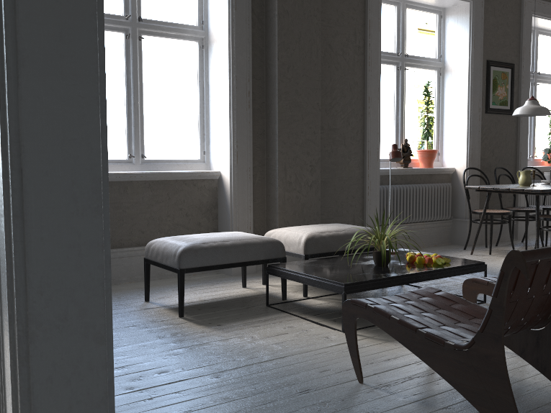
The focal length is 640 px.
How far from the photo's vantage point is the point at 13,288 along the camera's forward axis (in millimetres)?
1450

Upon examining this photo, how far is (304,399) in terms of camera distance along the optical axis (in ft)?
8.91

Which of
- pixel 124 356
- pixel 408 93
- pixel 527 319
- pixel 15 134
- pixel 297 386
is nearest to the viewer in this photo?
pixel 15 134

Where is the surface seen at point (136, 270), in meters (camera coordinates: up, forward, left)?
(-0.53, 5.33, 1.14)

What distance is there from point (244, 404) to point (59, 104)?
5.44ft

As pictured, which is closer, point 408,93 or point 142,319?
point 142,319

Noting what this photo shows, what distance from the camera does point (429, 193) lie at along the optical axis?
7.07 m

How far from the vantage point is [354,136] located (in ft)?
20.5

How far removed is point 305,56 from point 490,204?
323 centimetres

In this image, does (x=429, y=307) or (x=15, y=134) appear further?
(x=429, y=307)

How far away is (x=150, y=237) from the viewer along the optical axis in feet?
17.7

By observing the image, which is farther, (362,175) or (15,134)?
(362,175)

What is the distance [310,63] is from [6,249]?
453 cm

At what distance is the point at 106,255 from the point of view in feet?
5.05

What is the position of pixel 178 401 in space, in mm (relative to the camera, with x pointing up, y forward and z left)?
(-825, 2730, 407)

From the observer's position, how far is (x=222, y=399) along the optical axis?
2.73 meters

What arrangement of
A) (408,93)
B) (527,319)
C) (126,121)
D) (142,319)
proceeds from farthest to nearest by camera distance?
(408,93) > (126,121) > (142,319) > (527,319)

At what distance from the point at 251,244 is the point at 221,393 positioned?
170 cm

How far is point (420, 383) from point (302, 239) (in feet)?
6.48

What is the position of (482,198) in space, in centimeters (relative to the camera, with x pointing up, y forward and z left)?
(10, 740, -245)

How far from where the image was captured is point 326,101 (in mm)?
6047

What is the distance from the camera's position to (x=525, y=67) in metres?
7.65

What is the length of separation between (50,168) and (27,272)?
0.76ft
